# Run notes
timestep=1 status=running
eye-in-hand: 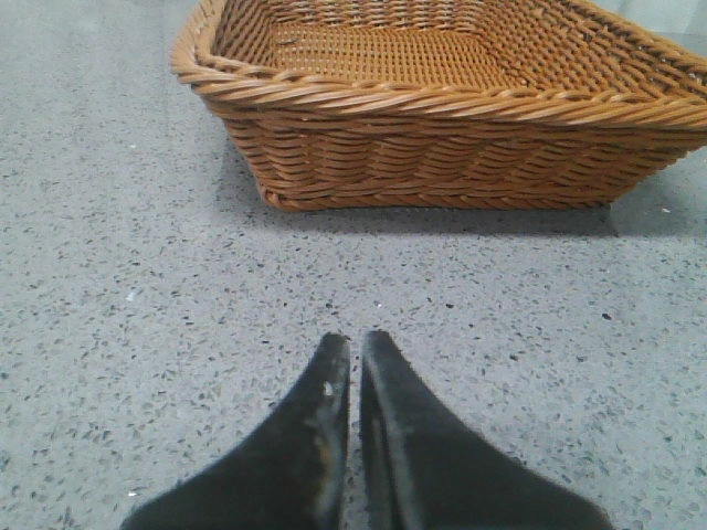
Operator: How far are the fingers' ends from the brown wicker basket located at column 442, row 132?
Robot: ~4.5 in
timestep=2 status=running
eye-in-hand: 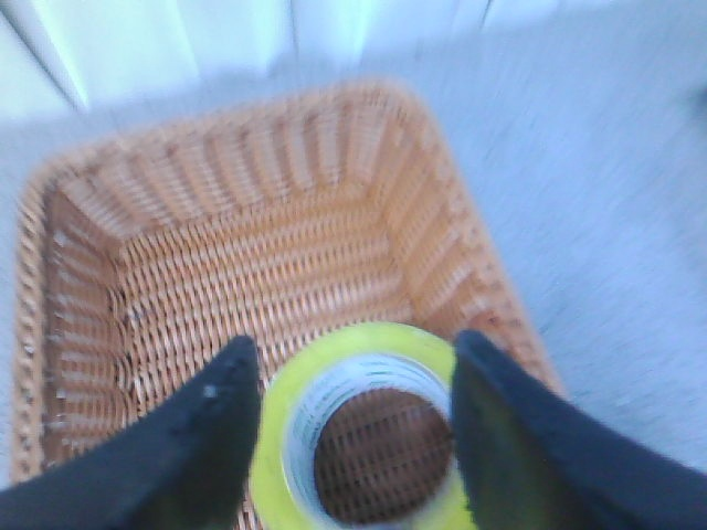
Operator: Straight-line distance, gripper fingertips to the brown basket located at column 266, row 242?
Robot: ~9.5 in
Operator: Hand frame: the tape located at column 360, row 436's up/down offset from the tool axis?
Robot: 4.9 in down
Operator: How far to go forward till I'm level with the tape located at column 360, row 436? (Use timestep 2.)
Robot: ~5.3 in
